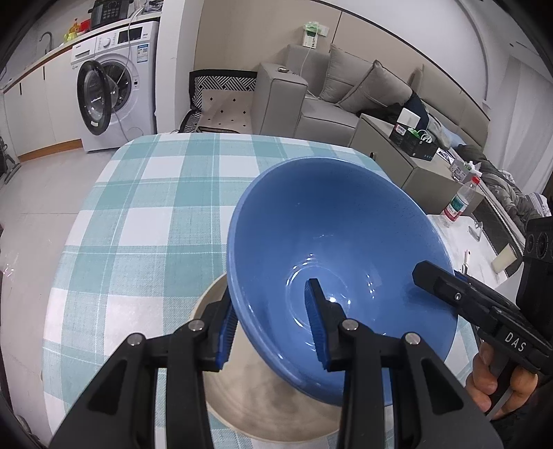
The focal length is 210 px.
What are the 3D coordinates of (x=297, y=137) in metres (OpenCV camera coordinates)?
(0.122, -0.501, 1.077)

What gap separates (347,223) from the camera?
184 millimetres

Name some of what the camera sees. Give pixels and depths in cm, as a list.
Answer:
- beige plate [242,404]: 14.1 cm

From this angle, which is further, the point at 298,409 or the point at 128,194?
the point at 128,194

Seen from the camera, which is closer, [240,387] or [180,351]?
[180,351]

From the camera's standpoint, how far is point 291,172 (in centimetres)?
14.9

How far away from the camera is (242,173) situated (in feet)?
1.257

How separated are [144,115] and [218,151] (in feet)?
3.344

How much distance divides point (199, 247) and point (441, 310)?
0.271m

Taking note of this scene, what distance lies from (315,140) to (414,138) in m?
0.623

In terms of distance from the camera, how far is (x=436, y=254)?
13.9 centimetres

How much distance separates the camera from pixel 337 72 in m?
1.143

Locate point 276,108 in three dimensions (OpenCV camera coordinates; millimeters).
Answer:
(8, -598, 929)

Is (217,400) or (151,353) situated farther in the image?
(217,400)

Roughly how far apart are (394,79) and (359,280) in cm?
145.5

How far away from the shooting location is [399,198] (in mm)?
162

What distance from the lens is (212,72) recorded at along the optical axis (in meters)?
1.255

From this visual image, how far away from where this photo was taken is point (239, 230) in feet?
0.344
